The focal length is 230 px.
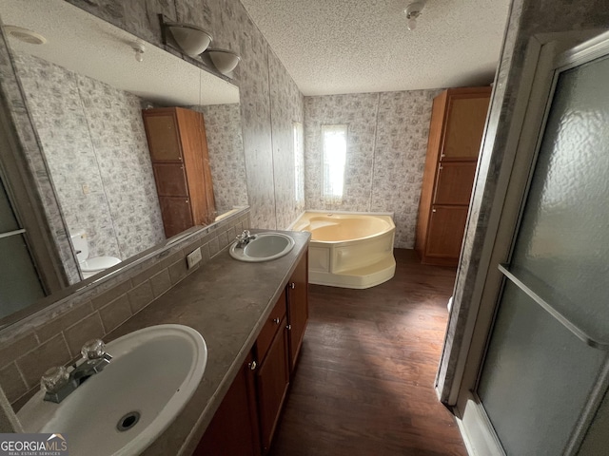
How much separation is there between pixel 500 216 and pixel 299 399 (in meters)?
1.55

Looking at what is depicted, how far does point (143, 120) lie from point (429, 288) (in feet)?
9.81

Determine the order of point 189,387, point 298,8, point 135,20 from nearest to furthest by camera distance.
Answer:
point 189,387 < point 135,20 < point 298,8

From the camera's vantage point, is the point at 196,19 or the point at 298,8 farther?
the point at 298,8

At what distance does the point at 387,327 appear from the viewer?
212 centimetres

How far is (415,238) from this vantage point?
12.5ft

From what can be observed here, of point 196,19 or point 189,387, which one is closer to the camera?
point 189,387

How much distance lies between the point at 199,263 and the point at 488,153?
152 cm

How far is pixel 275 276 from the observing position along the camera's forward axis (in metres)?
1.18

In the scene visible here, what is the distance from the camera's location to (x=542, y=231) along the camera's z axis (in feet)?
3.07

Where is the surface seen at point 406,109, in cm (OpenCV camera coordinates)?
(145, -168, 331)

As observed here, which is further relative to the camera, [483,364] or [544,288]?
[483,364]

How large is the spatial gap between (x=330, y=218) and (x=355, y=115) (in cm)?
159

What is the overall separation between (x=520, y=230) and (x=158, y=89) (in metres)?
1.74

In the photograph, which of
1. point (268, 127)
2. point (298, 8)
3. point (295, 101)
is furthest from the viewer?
point (295, 101)

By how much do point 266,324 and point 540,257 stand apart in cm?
115

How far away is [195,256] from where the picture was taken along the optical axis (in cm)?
123

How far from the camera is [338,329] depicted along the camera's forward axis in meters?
2.10

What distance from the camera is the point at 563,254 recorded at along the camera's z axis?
835 millimetres

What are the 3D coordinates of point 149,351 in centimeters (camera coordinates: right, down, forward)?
(-49, 39, 75)

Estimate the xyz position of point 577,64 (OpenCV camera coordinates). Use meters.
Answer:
(0.94, -0.57, 0.81)

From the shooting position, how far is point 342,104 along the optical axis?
137 inches

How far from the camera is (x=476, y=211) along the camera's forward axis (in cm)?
114
